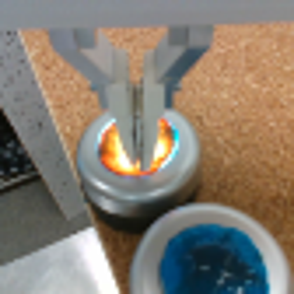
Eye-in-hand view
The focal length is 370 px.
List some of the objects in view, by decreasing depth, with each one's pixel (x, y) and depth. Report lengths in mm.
1. silver metal canister: [124, 197], 183 mm
2. white bowl: [148, 257], 159 mm
3. blue cloth: [201, 257], 149 mm

